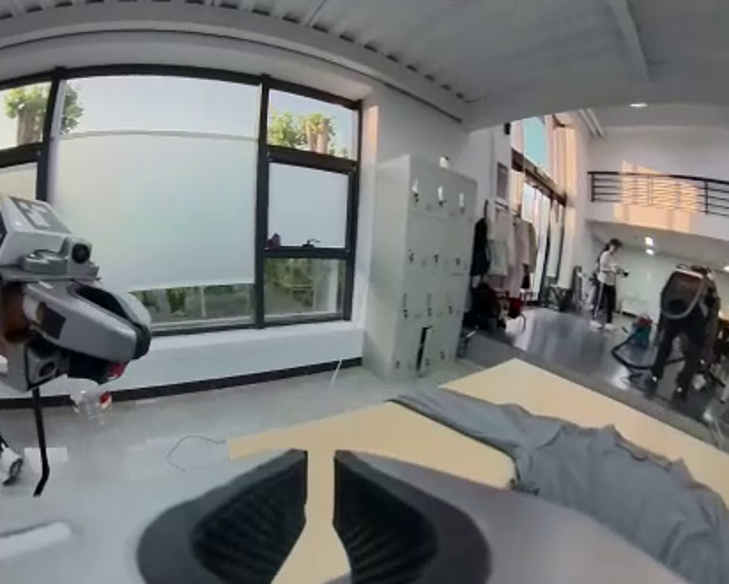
- farthest of the spot at pixel column 181, row 319 and the spot at pixel column 533, row 257: The spot at pixel column 533, row 257
- sensor-to-spot at pixel column 351, row 161 distance: 243cm
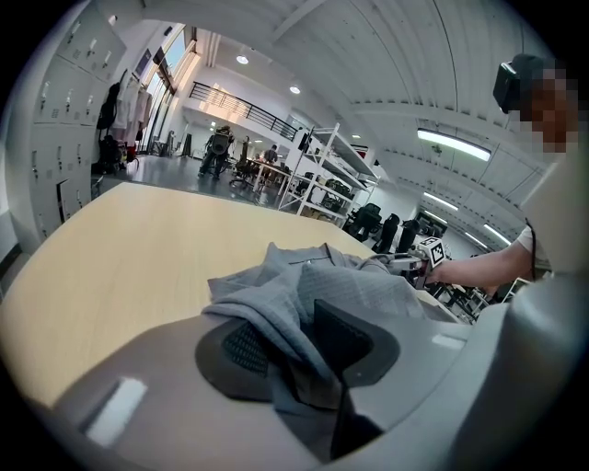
- farthest of the spot at pixel column 378, row 147 and the spot at pixel column 338, row 184: The spot at pixel column 378, row 147
- sensor-to-spot at pixel column 192, row 221 distance: 26cm
